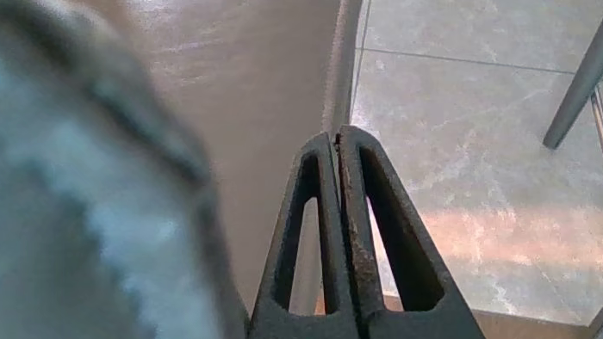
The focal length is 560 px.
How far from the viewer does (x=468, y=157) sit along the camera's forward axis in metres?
1.129

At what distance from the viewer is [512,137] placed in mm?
1163

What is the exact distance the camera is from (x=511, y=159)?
3.685 feet

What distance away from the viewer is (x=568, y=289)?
3.066 ft

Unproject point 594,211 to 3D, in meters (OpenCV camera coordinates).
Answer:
(0.550, 0.078, 1.040)

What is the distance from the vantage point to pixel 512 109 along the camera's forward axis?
121.8 cm

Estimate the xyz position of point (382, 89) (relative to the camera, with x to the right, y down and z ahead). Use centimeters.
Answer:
(18.4, -18.3, 126.2)

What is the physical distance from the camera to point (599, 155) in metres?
1.132

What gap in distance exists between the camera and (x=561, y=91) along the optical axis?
1256mm

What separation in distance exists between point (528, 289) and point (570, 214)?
0.198 m

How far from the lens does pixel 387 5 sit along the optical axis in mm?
1472

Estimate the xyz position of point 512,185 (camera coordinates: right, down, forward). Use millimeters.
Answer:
(411, 31, 1079)

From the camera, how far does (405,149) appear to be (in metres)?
1.139
